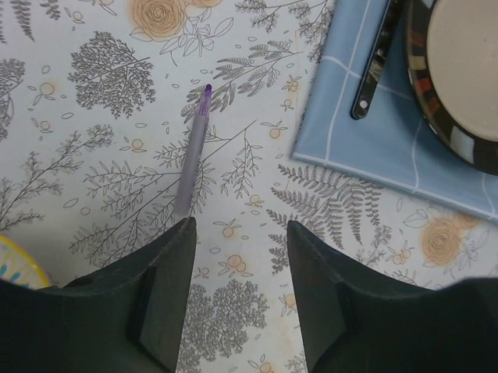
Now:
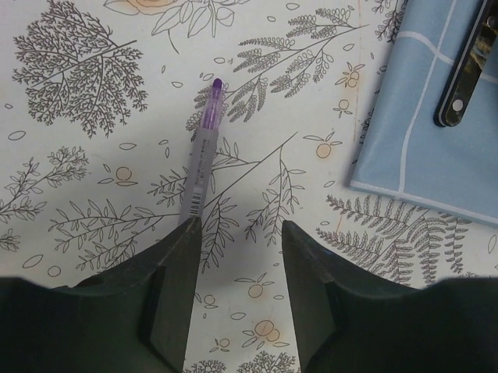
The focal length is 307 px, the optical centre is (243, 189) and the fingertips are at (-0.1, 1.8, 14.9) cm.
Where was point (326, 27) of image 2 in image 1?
[274, 52]
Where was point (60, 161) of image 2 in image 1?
[95, 133]
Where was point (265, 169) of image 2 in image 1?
[234, 144]
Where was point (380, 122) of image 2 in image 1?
[312, 115]
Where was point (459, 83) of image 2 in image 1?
[363, 89]
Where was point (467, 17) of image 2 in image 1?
[367, 49]
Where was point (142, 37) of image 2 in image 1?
[153, 55]
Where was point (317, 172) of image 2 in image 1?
[270, 147]
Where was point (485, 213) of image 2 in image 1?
[387, 177]
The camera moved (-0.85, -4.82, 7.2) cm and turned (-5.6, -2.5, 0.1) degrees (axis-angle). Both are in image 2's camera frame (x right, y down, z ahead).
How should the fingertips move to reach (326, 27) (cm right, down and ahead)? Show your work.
Match in image 1: (274, 52)
Lens distortion: small
With the camera's turn undone = (274, 52) rotated by (5.6, 2.5, -0.1) degrees = (289, 13)
Shift in x = 289 - 326 = -37 px
Pixels from centre = 289 - 243 = 46 px
Depth = (focal length * move right - pixels from centre * move ahead) / shift = (307 * (-0.85) - 46 * 7.2) / (-37) = (-260.95 - 331.2) / (-37) = -592.15 / (-37) = 16.0 cm
Right of the camera = (x - centre x) * depth / focal length = (326 - 243) * 16.0 / 307 = 4.3 cm
Down from the camera = (y - centre y) * depth / focal length = (27 - 189) * 16.0 / 307 = -8.4 cm
Offset = (right, down, depth) - fingertips = (4.3, -8.4, 16.0) - (-0.1, 1.8, 14.9) = (4.4, -10.2, 1.1) cm
If I closed now, would that point be between the fingertips? no
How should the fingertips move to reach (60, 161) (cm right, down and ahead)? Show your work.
Match in image 1: (95, 133)
Lens distortion: small
With the camera's turn undone = (95, 133) rotated by (5.6, 2.5, -0.1) degrees = (108, 103)
Shift in y = 103 - 161 = -58 px
Pixels from centre = 103 - 189 = -86 px
Depth = (focal length * move down - pixels from centre * move ahead) / shift = (307 * (-4.82) - (-86) * 7.2) / (-58) = (-1479.74 - (-619.2)) / (-58) = -860.54 / (-58) = 14.8 cm
Right of the camera = (x - centre x) * depth / focal length = (60 - 243) * 14.8 / 307 = -8.8 cm
Down from the camera = (y - centre y) * depth / focal length = (161 - 189) * 14.8 / 307 = -1.3 cm
Offset = (right, down, depth) - fingertips = (-8.8, -1.3, 14.8) - (-0.1, 1.8, 14.9) = (-8.7, -3.1, -0.1) cm
If I closed now, would that point be between the fingertips? no
